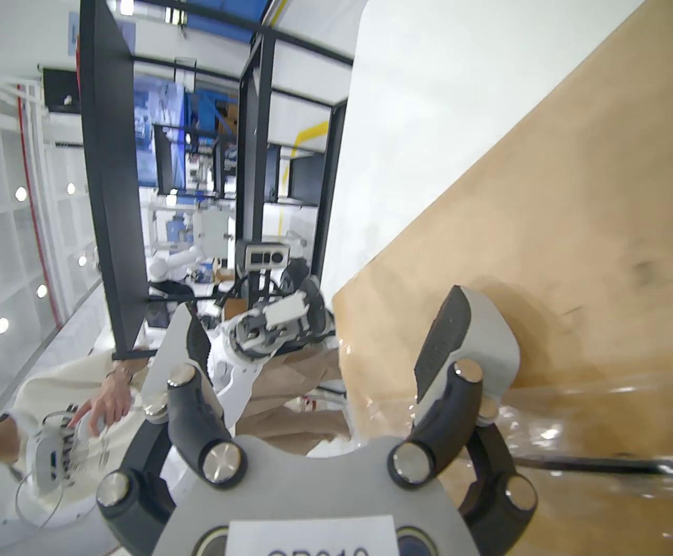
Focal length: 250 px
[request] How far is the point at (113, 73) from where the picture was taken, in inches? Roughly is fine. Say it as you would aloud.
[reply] Twenty inches
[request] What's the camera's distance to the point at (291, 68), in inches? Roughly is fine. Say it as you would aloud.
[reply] Eighty-six inches
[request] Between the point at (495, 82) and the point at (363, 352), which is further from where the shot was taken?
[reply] The point at (495, 82)
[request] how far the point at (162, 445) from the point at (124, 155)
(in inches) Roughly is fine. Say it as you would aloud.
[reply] Thirty-two inches
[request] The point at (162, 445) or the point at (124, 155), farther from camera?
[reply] The point at (124, 155)
